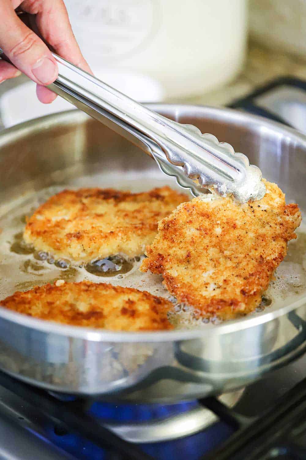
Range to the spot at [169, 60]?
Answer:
82.9 cm
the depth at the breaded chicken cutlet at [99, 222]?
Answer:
63.2 cm
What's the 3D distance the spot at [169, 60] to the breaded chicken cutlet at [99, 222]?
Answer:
26.4 cm
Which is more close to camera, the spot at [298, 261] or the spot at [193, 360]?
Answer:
The spot at [193, 360]
